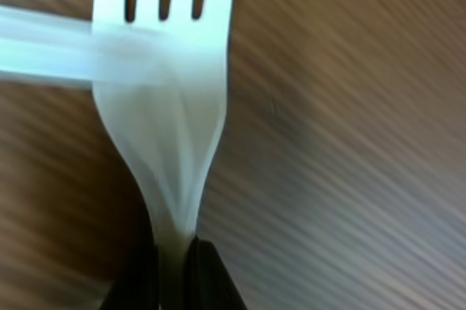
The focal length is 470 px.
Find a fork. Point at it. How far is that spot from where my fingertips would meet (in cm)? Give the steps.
Where the fingertips would meet: at (172, 263), depth ≈ 9.5 cm
Fork: at (162, 118), depth ≈ 9.2 cm
Ahead = object depth − fingertip depth = 9.2 − 9.5 = -0.3 cm
Right of the fingertips ≈ -0.2 cm
Down from the fingertips ≈ -3.0 cm
Straight-line distance = √(ahead² + right² + down²) = √((-0.3)² + (-0.2)² + (-3.0)²) = 3.0 cm
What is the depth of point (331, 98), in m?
0.10
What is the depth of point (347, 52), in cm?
10.3
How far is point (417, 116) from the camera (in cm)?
11.1
